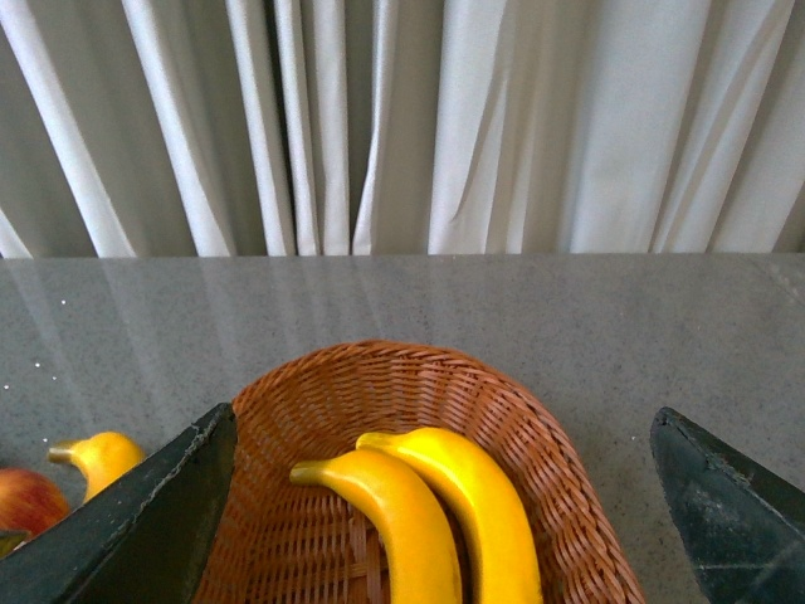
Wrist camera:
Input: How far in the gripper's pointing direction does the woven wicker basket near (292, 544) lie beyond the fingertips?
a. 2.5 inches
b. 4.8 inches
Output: b
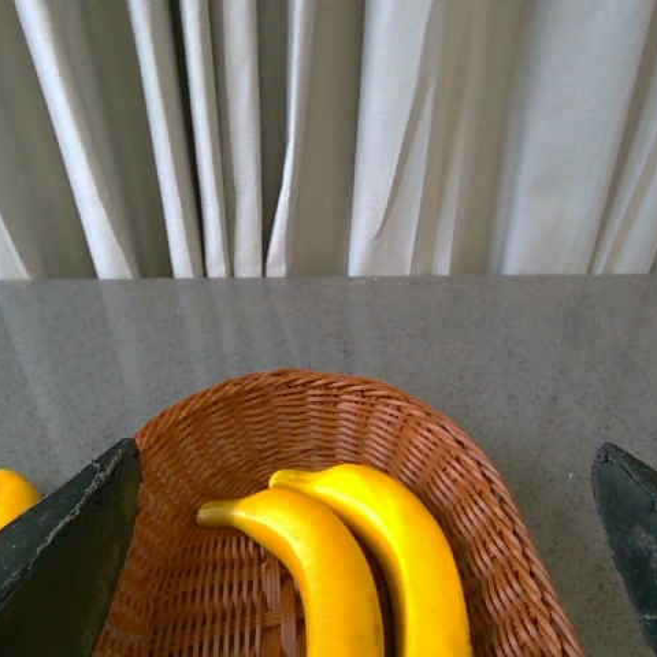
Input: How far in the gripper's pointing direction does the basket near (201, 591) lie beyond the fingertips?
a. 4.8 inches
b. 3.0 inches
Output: a
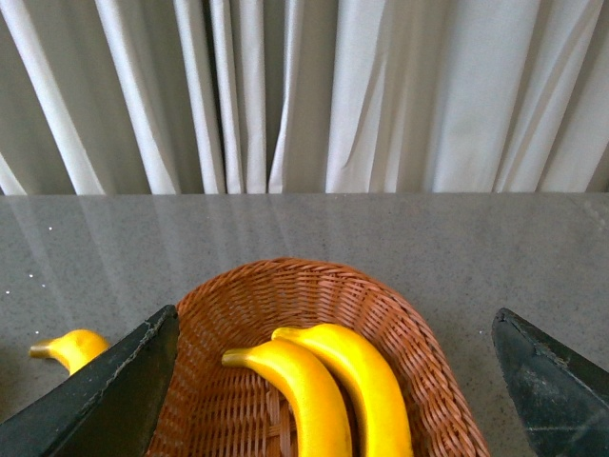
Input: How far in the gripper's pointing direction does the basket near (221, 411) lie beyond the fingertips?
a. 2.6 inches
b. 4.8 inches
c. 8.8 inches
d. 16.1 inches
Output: b
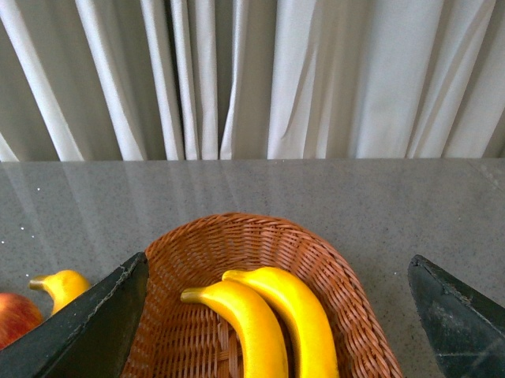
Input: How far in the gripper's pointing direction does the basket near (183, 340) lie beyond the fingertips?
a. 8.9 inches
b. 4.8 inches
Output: b
